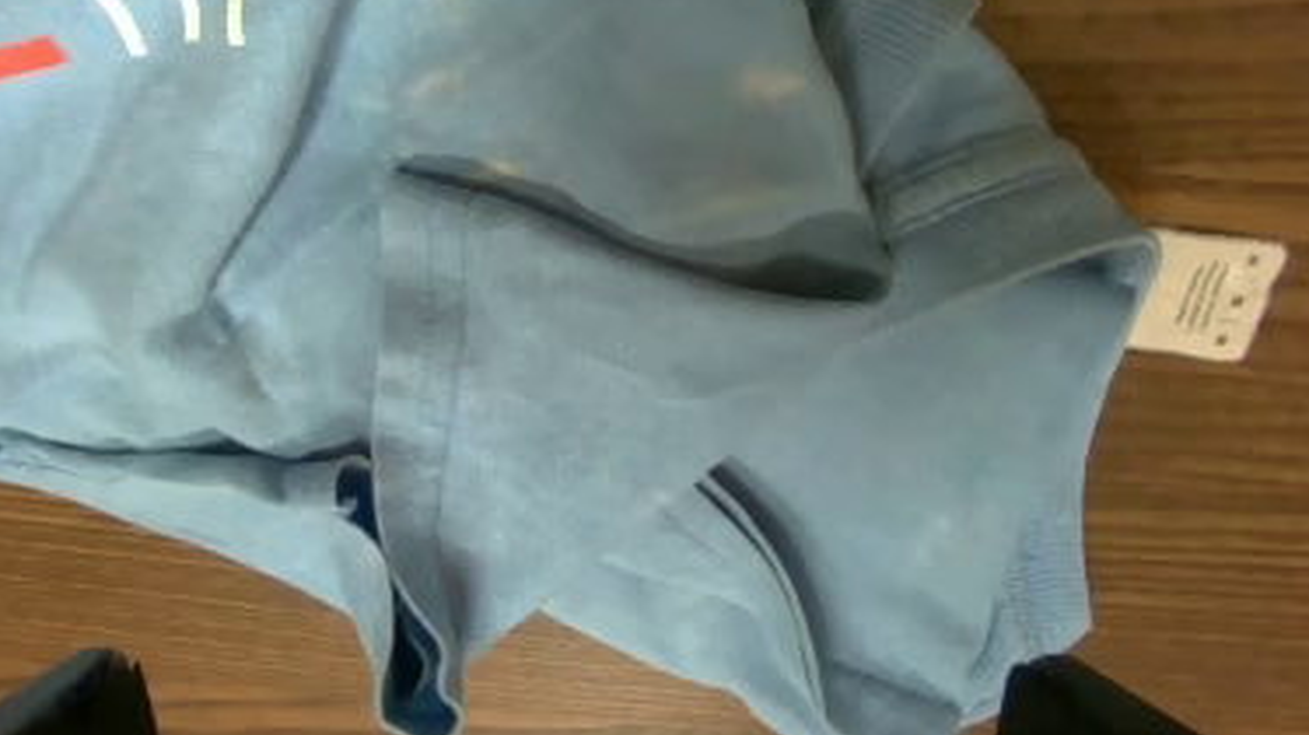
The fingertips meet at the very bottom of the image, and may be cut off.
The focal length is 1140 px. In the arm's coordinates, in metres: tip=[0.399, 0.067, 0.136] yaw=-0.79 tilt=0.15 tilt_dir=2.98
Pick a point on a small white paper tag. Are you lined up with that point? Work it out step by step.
Small white paper tag: pixel (1198, 316)
Where the gripper would land: (652, 199)
Error right in the picture ≈ 0.105 m
Error up in the picture ≈ -0.033 m
Picture right, in the arm's axes = (cos(yaw), sin(yaw)) = (cos(-0.79), sin(-0.79)) = (0.704, -0.710)
Picture up, in the arm's axes = (-sin(yaw), cos(yaw)) = (0.710, 0.704)
Move = error right × picture right + error up × picture up = 0.105 × (0.704, -0.710) + (-0.033) × (0.710, 0.704) = (0.050, -0.098) m
New position = tip + move = (0.399, 0.067) + (0.050, -0.098) = (0.449, -0.031) m
Distance to move = √(0.050² + (-0.098)²) = 0.110 m
Lined up (within 0.02 m)? 0.110 ≥ 0.02, so no
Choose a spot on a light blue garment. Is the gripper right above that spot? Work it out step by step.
Light blue garment: pixel (365, 176)
Where the gripper would land: (652, 199)
Error right in the picture ≈ -0.052 m
Error up in the picture ≈ -0.004 m
Picture right, in the arm's axes = (cos(yaw), sin(yaw)) = (cos(-0.79), sin(-0.79)) = (0.704, -0.710)
Picture up, in the arm's axes = (-sin(yaw), cos(yaw)) = (0.710, 0.704)
Move = error right × picture right + error up × picture up = -0.052 × (0.704, -0.710) + (-0.004) × (0.710, 0.704) = (-0.039, 0.034) m
New position = tip + move = (0.399, 0.067) + (-0.039, 0.034) = (0.360, 0.101) m
Distance to move = √((-0.039)² + 0.034²) = 0.052 m
Lined up (within 0.02 m)? 0.052 ≥ 0.02, so no
